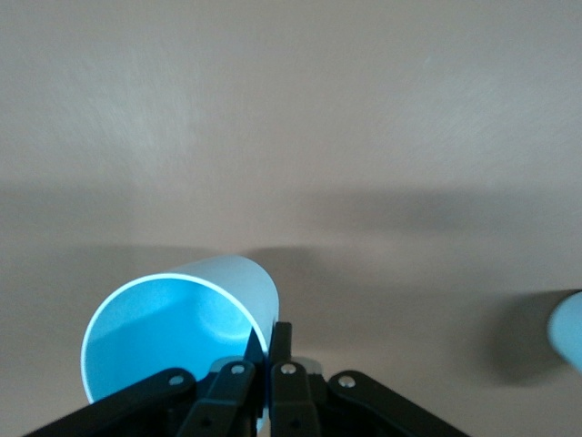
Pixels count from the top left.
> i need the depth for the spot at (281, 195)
9.6 inches.
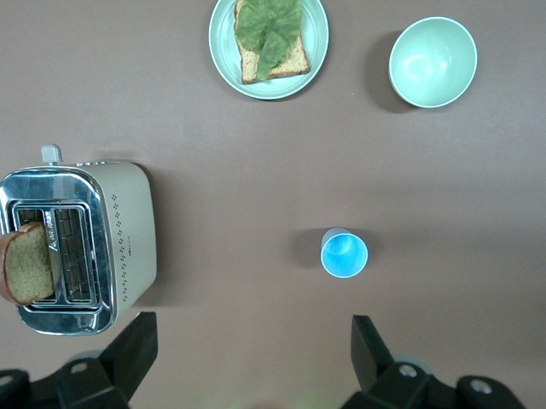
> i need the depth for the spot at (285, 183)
24.1 inches.
